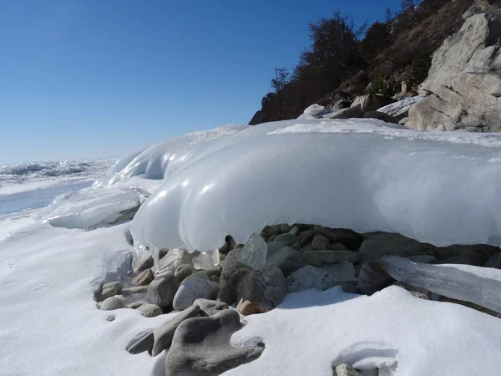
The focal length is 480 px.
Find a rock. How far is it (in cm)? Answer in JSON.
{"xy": [392, 246], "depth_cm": 213.6}
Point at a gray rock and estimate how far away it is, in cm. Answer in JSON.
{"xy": [162, 334], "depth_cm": 183.4}
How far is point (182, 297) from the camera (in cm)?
213.7
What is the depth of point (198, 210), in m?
2.170
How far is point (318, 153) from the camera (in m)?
2.186
